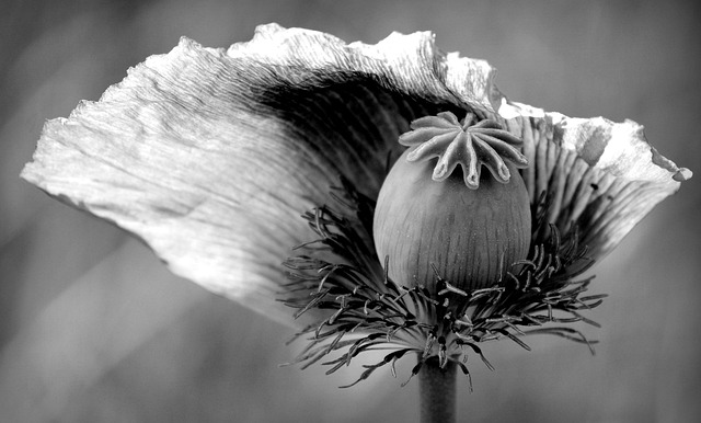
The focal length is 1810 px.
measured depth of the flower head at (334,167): 25 cm
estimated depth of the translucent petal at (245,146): 25 cm
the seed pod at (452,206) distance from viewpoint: 23 cm
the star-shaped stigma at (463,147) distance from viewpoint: 23 cm
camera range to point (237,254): 24 cm
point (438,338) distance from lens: 24 cm
